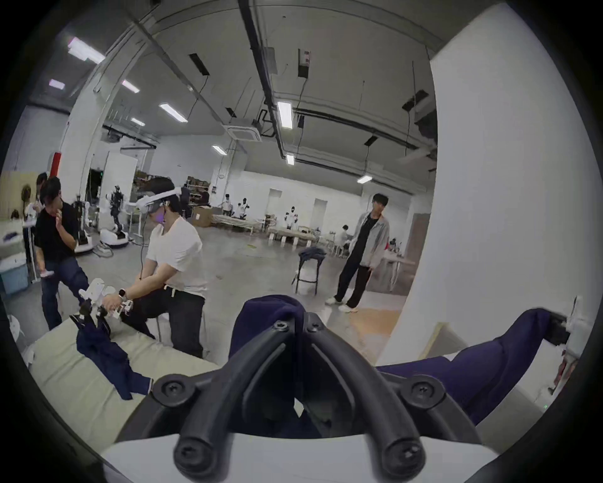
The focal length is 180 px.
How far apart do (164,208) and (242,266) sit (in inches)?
109.63

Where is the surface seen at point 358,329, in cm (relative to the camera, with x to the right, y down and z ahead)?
(70.5, 109.1, 200.9)

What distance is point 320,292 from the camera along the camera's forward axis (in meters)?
3.030

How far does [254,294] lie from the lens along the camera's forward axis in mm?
2438

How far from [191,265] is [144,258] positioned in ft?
8.869

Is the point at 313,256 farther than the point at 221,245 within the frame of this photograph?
No

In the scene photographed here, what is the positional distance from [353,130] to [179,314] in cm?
823.0

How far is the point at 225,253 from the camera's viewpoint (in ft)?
13.012

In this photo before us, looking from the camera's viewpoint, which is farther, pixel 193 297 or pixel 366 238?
pixel 366 238

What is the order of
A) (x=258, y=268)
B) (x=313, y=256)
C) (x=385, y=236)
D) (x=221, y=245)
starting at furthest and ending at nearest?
(x=221, y=245) > (x=258, y=268) > (x=313, y=256) > (x=385, y=236)

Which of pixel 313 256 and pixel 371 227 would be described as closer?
pixel 371 227

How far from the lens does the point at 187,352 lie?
67.7 cm

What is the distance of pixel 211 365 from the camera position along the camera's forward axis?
0.625m

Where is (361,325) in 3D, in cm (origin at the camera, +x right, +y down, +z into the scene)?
(77.0, 109.3, 209.4)

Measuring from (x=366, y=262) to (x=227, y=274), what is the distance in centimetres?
221.5

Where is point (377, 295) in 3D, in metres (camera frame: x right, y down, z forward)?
(1.554, 1.090, 3.351)

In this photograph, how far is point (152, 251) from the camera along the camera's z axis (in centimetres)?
85.3

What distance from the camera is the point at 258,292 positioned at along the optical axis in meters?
2.526

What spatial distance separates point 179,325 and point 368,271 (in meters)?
2.133

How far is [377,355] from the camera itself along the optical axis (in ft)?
4.915

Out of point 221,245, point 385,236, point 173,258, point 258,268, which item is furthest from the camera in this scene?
point 221,245

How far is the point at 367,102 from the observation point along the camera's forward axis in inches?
169.61

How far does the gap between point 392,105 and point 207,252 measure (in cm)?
667.9
